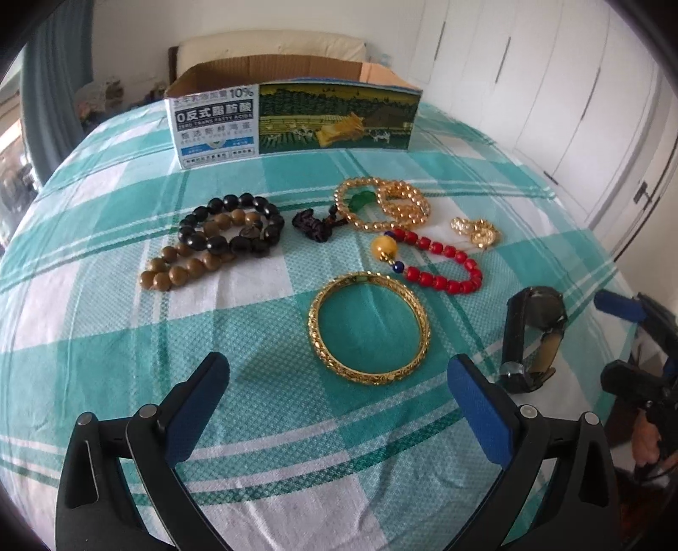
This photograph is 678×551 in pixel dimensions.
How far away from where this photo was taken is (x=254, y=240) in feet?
0.498

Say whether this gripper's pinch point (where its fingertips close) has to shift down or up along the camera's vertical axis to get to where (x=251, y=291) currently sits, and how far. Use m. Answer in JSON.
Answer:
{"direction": "up", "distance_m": 0.029}

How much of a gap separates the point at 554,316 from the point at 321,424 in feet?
0.540

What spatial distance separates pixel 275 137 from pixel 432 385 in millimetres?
252

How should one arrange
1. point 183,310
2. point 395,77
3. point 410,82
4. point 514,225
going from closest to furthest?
point 183,310 < point 514,225 < point 395,77 < point 410,82

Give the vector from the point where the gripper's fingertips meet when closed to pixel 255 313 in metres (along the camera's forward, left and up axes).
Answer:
(0.003, 0.043, 0.018)

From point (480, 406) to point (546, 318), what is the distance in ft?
0.377

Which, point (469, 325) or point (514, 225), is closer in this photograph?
point (469, 325)

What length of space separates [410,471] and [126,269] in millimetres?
205

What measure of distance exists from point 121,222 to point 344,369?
8.32 inches

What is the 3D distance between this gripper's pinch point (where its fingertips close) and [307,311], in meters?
0.025

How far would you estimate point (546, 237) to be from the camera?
0.774 feet

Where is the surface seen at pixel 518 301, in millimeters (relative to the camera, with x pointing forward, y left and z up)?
(134, -113, -13)

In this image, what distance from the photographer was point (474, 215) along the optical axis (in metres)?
0.227

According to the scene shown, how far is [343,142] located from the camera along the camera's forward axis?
0.261 meters

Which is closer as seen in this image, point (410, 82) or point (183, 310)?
point (183, 310)

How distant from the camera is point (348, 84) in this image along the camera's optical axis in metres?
0.203

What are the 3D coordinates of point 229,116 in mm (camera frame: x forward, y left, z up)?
(194, 100, 153)

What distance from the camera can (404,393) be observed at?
117mm

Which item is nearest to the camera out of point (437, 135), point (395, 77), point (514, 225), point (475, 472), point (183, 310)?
point (475, 472)

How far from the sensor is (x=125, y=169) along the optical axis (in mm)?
214

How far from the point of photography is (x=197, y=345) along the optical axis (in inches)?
4.61

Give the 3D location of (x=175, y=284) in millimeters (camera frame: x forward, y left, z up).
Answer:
(132, 94, -2)

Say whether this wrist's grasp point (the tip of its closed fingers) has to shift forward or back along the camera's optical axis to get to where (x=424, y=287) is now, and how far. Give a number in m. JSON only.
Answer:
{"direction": "forward", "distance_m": 0.030}

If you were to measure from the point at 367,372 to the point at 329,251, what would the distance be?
0.267 ft

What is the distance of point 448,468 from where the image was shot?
0.306ft

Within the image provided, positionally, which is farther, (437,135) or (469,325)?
(437,135)
